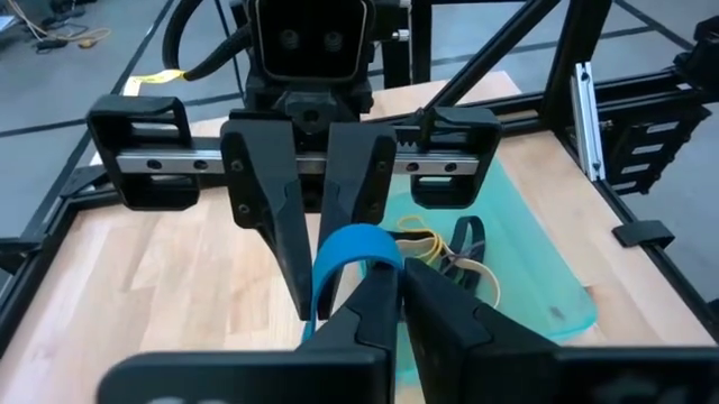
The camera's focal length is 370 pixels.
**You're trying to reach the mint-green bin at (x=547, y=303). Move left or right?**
Right.

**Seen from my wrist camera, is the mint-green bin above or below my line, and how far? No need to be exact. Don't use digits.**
Down: sixteen centimetres.

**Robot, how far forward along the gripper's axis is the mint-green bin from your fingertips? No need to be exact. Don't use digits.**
Twenty-two centimetres.

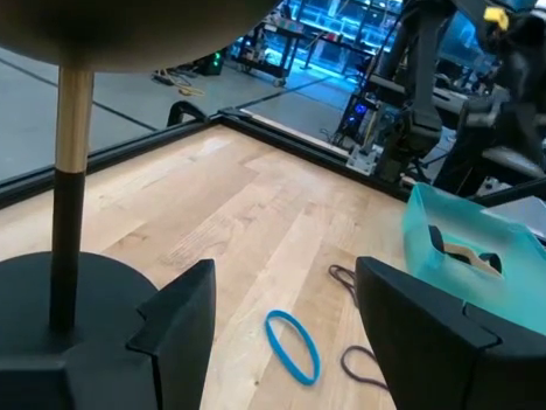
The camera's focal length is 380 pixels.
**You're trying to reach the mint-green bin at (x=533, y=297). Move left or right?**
Right.

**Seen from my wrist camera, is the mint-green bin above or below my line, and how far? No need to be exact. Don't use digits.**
Down: eighteen centimetres.

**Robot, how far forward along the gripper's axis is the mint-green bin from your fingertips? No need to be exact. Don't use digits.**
Twenty-five centimetres.

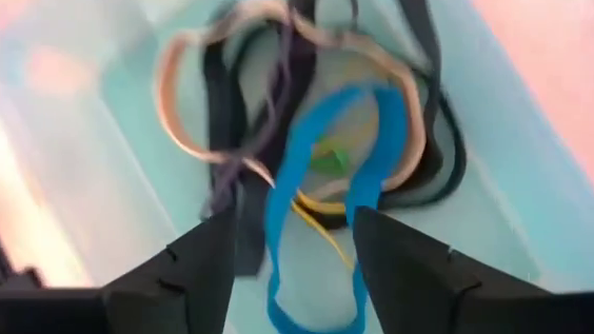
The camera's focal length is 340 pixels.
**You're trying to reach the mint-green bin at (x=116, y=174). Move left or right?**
Left.

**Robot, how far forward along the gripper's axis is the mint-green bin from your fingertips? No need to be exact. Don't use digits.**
Eleven centimetres.

